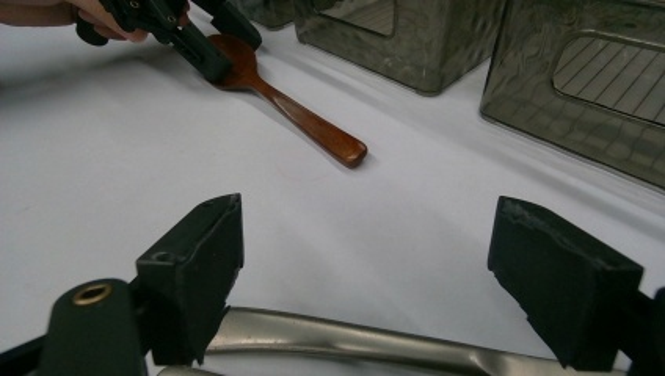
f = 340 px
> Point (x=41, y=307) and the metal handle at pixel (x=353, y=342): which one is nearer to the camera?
the metal handle at pixel (x=353, y=342)
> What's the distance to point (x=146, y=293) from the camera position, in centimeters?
6.3 centimeters
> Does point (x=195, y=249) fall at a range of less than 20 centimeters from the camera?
yes
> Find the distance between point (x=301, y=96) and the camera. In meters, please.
0.244 meters
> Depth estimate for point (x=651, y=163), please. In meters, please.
0.157 meters
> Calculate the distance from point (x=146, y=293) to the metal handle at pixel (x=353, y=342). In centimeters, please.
8.3 centimeters
